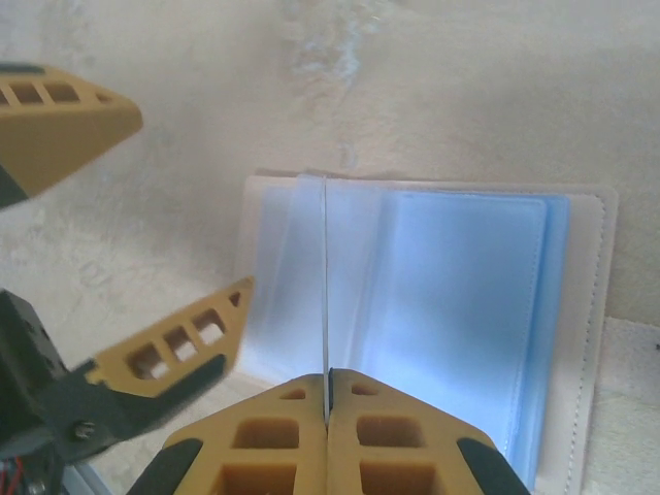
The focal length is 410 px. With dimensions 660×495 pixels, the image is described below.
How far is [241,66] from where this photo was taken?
229 mm

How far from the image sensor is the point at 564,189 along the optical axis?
136mm

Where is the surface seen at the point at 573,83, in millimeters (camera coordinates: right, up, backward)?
(83, 55, -136)

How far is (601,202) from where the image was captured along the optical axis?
0.130 m

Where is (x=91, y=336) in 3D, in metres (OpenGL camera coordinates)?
(-0.185, -0.072, -0.315)

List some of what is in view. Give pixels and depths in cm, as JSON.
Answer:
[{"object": "card holder", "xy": [454, 309], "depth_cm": 15.0}]

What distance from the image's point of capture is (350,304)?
6.93 inches

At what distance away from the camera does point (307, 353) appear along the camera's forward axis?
18.9 cm

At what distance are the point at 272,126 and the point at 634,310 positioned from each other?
173 millimetres

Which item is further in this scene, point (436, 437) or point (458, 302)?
point (458, 302)

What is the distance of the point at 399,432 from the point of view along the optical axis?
7.2cm

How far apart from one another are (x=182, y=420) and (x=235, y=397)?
5.3 cm

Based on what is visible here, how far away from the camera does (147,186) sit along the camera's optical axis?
0.277 m

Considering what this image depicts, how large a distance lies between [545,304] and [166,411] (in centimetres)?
12.4

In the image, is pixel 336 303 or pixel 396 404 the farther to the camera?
pixel 336 303

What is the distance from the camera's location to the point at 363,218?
176 mm

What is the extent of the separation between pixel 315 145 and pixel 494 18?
9.1cm

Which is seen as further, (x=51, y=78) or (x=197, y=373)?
(x=51, y=78)
